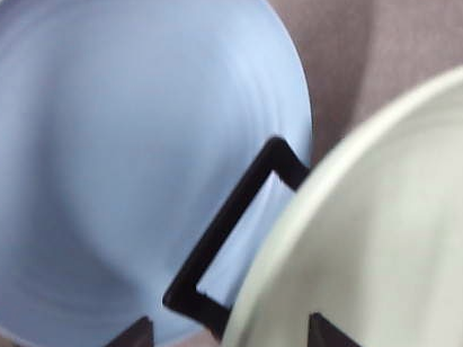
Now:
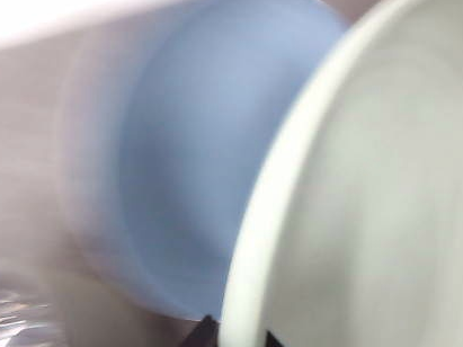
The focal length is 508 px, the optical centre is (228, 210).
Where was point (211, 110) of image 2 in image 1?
[86, 117]
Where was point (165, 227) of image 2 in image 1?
[32, 256]
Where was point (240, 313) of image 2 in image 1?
moved
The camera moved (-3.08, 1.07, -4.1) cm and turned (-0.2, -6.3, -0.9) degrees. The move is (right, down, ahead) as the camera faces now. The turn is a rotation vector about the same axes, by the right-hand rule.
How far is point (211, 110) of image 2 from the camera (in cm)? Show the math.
Same point in image 1: (86, 117)
Lens distortion: small
Corrected for the turn = (86, 117) rotated by (0.2, 6.3, 0.9) degrees = (146, 116)
Parallax in x = 146 - 211 = -65 px
Pixels from centre = 146 - 228 = -82 px
Depth = (focal length * move right - pixels from centre * move ahead) / parallax = (508 * (-3.08) - (-82) * (-4.1)) / (-65) = (-1564.64 - 336.2) / (-65) = -1900.84 / (-65) = 29.2 cm
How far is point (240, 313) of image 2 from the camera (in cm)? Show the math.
Same point in image 1: it moved, so can't triangulate
Depth ~ 9.4 cm
